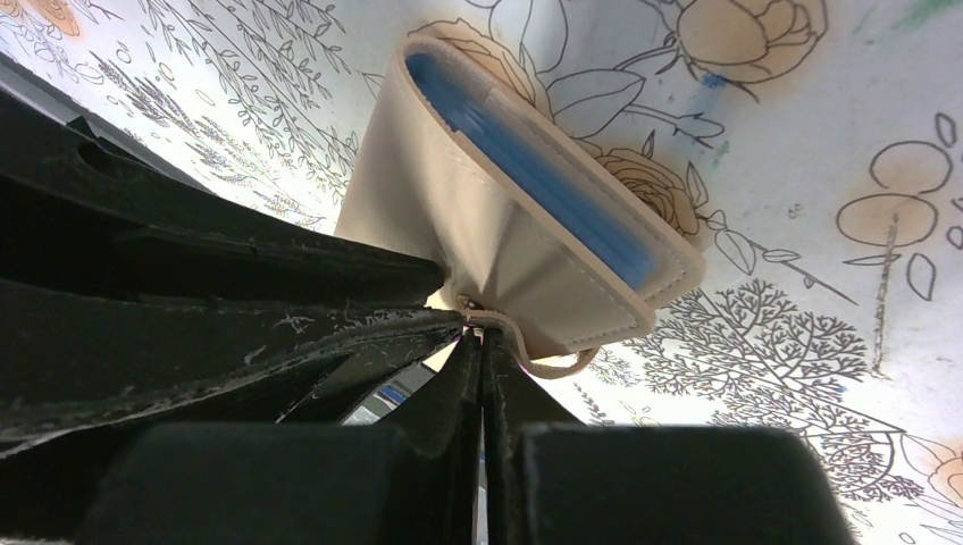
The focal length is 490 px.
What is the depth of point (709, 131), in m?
0.084
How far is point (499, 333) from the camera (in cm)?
13.4
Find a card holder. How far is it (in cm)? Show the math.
Location: (436, 207)
Edges: (369, 122), (653, 322)
Span in the image = √((653 - 369)² + (322 - 122)²) = 347 px
Actual span ≈ 7.7 cm
Depth = focal length × actual span / span in the image = 490 × 7.7 / 347 = 10.9 cm
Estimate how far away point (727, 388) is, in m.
0.129
